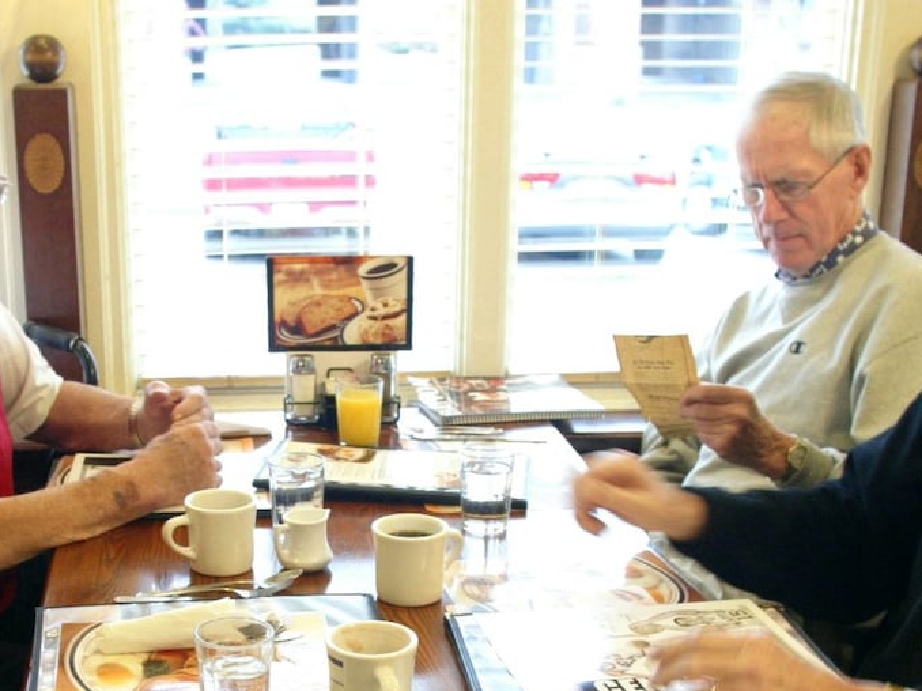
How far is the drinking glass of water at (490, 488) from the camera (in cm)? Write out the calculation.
Endpoints: (487, 450), (486, 537)
Physical size ≈ 11.9 cm
Apparent size = sqrt((487 - 486)^2 + (537 - 450)^2) = 87 px
Focal length ≈ 1360 px
Depth = focal length * physical size / apparent size = 1360 * 11.9 / 87 = 186.0 cm
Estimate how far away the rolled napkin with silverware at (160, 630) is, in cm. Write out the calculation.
Endpoints: (94, 647), (244, 613)
Physical size ≈ 16.8 cm
Apparent size = sqrt((244 - 94)^2 + (647 - 613)^2) = 154 px
Depth = focal length * physical size / apparent size = 1360 * 16.8 / 154 = 148.4 cm
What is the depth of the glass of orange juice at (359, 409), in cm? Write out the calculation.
Endpoints: (360, 378), (360, 447)
Physical size ≈ 12.0 cm
Apparent size = 447 - 378 = 69 px
Depth = focal length * physical size / apparent size = 1360 * 12.0 / 69 = 236.5 cm
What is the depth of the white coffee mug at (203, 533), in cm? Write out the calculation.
Endpoints: (160, 533), (255, 533)
Physical size ≈ 12.0 cm
Apparent size = 255 - 160 = 95 px
Depth = focal length * physical size / apparent size = 1360 * 12.0 / 95 = 171.8 cm
